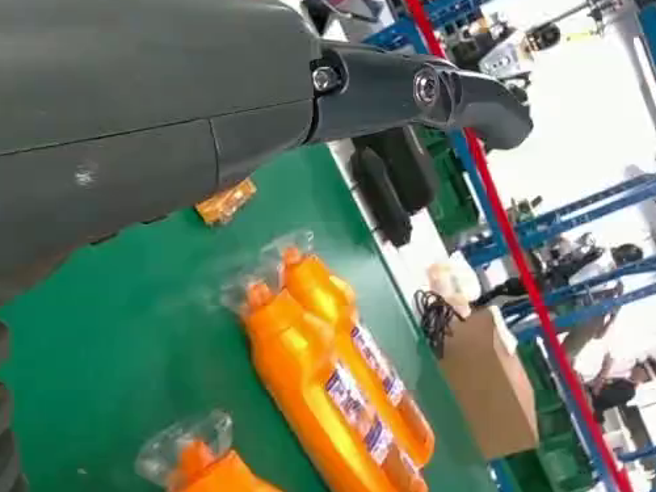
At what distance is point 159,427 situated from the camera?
0.40 meters

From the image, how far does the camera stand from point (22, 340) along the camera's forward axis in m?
0.34

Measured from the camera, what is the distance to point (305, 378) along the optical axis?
488mm

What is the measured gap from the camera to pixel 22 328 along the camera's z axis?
0.34 metres

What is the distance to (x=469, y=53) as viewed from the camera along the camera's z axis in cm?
370.2
